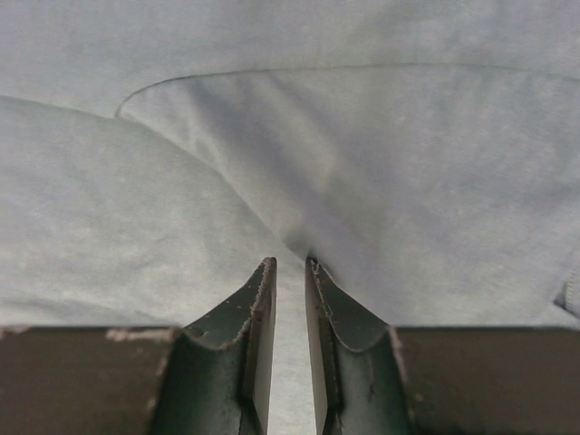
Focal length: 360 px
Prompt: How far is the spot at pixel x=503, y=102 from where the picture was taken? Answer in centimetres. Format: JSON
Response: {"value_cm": 14.3}

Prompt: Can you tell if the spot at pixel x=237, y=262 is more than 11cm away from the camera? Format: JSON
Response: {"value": true}

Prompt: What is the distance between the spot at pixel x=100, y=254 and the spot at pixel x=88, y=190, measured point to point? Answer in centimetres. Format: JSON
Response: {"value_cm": 3.2}

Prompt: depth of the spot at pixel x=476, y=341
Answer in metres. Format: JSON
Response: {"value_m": 0.034}

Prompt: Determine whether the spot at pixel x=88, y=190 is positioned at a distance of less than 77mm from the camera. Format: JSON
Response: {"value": false}

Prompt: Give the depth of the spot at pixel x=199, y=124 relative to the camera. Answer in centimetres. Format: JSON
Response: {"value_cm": 13.5}

